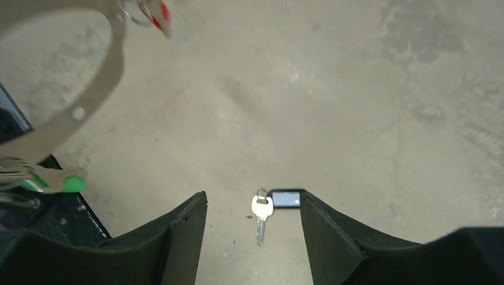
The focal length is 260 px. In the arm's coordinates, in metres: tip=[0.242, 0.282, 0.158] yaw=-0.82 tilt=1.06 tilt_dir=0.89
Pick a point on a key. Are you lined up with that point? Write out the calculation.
Key: at (261, 202)
Spot straight below the gripper: (286, 198)
Gap right in the picture: about -0.027 m
Gap up in the picture: about -0.003 m
Picture right, in the arm's axes = (cos(yaw), sin(yaw)) = (cos(-0.82), sin(-0.82)) = (0.682, -0.731)
Picture up, in the arm's axes = (-sin(yaw), cos(yaw)) = (0.731, 0.682)
Move = gap right * picture right + gap up * picture up = -0.027 * (0.682, -0.731) + (-0.003) * (0.731, 0.682) = (-0.021, 0.018) m
Target = tip + move = (0.242, 0.282) + (-0.021, 0.018) = (0.221, 0.300) m
Distance to move = sqrt((-0.021)^2 + 0.018^2) = 0.028 m
Lined up (within 0.02 m)? 0.028 >= 0.02, so no
